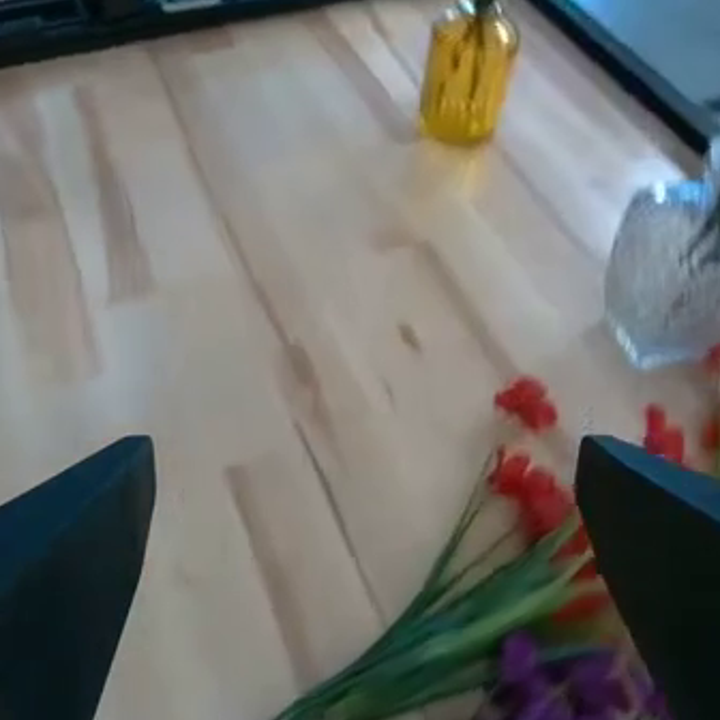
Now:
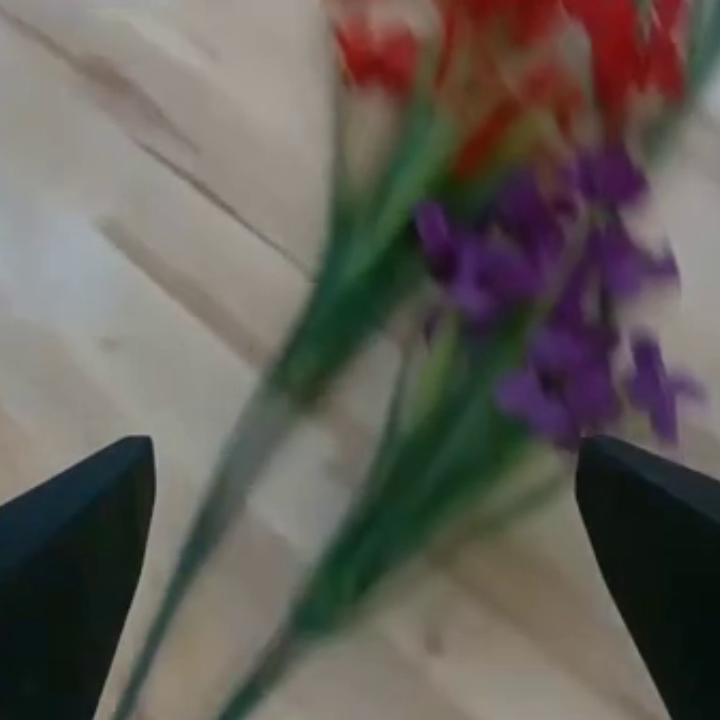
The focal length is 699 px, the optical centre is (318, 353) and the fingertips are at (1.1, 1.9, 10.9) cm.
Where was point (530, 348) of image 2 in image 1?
out of view
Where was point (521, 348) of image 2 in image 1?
out of view
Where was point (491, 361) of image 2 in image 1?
out of view
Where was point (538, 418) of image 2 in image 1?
out of view
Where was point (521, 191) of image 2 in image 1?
[596, 668]
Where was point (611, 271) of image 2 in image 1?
out of view
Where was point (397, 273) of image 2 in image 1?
[462, 671]
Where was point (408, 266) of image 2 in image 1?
[473, 671]
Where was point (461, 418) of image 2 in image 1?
out of view
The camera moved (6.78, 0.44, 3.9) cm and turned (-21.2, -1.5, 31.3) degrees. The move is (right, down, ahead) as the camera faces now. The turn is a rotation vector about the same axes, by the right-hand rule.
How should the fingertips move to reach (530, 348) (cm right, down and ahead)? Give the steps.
Same point in image 1: out of view, so can't triangulate
Depth ≈ 24.5 cm
Right of the camera = (x - centre x) × depth / focal length = (530 - 318) × 24.5 / 699 = 7.4 cm
Down from the camera = (y - centre y) × depth / focal length = (348 - 353) × 24.5 / 699 = -0.2 cm
Offset = (right, down, depth) - fingertips = (7.4, -0.2, 24.5) - (1.1, 1.9, 10.9) = (6.3, -2.1, 13.6) cm
Is that point where the fingertips would close? no
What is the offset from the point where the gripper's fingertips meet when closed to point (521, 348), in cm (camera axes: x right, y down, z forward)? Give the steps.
Same point in image 1: out of view, so can't triangulate
Depth ≈ 24.5 cm
Right of the camera = (x - centre x) × depth / focal length = (521 - 318) × 24.5 / 699 = 7.1 cm
Down from the camera = (y - centre y) × depth / focal length = (348 - 353) × 24.5 / 699 = -0.2 cm
Offset = (right, down, depth) - fingertips = (7.1, -0.2, 24.5) - (1.1, 1.9, 10.9) = (6.0, -2.1, 13.6) cm
Is that point where the fingertips would close? no
